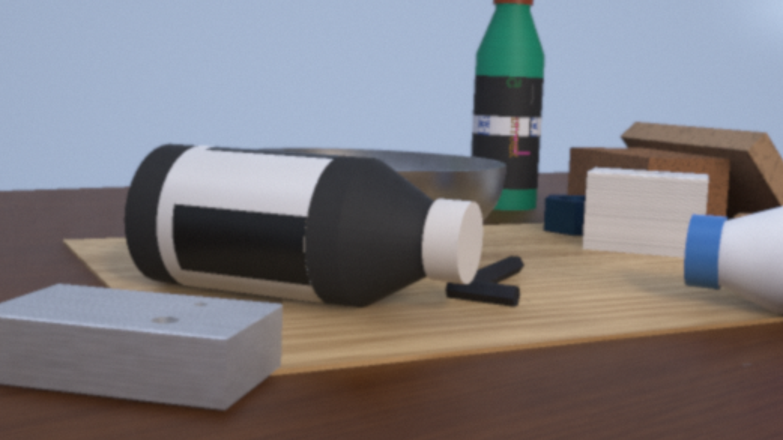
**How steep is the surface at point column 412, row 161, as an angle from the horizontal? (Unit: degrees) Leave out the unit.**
86

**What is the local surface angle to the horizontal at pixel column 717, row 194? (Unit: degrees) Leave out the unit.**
90

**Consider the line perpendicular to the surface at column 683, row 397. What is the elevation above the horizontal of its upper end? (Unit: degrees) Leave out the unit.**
90

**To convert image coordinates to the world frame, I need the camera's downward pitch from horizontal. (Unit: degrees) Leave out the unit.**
8

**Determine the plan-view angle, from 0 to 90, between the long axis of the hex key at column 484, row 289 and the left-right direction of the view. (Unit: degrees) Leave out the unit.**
64

